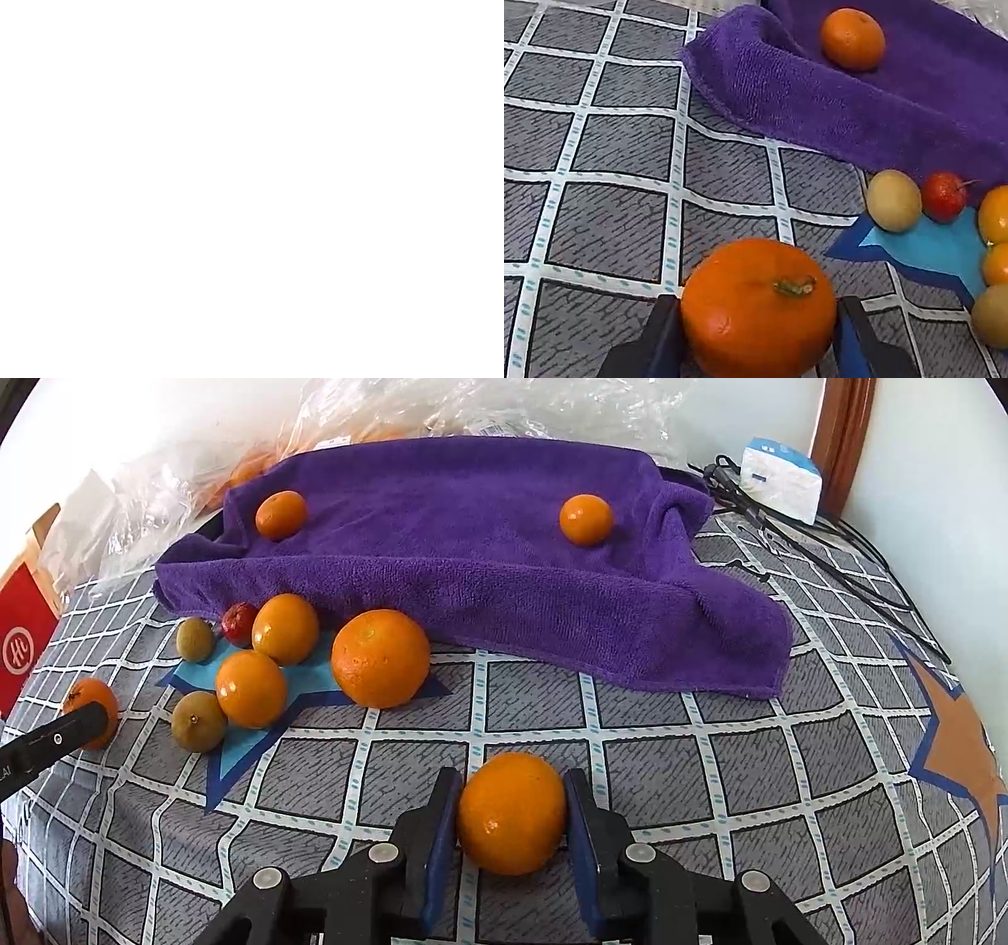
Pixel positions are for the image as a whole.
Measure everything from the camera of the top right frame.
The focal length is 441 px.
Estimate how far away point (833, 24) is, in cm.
24.1
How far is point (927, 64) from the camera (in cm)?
30.8
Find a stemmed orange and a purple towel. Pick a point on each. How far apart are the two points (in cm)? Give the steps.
Stemmed orange: at (760, 312), depth ~ 9.5 cm
Purple towel: at (944, 100), depth ~ 27.5 cm
Difference across the image ~ 15.5 cm
Depth difference = 27.5 - 9.5 = 18.0 cm
Distance = sqrt(difference across the image**2 + depth difference**2) = sqrt(15.5**2 + 18.0**2) = 23.8 cm
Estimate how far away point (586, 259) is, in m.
0.128
